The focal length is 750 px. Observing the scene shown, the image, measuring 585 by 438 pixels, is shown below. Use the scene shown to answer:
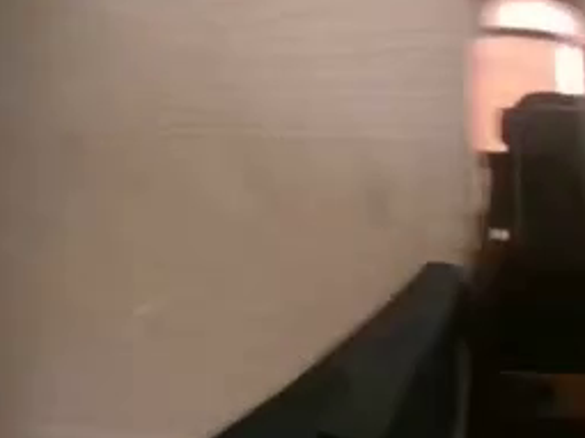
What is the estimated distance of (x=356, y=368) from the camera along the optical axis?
0.237 ft

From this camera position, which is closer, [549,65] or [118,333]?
[549,65]

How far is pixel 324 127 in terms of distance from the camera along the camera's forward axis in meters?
0.10

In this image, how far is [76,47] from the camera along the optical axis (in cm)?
11.8

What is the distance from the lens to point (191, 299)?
11.2 cm

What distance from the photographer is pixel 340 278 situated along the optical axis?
103 mm

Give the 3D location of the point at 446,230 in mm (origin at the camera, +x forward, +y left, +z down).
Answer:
(94, -20, 2)

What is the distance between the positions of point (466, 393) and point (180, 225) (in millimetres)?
47

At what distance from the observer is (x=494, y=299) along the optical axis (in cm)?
8.8

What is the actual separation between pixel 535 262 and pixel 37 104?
0.255 ft

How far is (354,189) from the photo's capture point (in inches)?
4.00

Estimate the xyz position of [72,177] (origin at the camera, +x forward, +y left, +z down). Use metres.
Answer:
(0.119, 0.031, -0.006)

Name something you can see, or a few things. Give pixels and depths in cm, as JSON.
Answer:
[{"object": "copper utensil", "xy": [531, 35], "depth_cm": 8.6}]

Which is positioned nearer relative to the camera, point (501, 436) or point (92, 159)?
point (501, 436)

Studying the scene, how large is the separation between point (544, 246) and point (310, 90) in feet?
0.13

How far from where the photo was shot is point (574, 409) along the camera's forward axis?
0.09m
